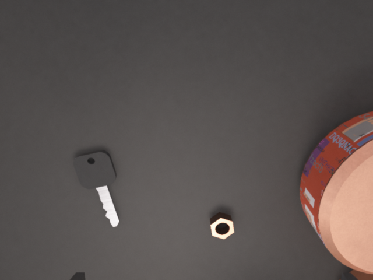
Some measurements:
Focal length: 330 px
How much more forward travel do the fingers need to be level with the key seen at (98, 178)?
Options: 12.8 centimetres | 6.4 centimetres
6.4 centimetres
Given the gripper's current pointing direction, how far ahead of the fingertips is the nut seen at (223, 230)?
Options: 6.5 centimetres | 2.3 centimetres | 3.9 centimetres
6.5 centimetres
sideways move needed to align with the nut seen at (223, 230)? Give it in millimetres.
12 millimetres to the right.
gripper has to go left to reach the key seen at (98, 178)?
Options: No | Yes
Yes
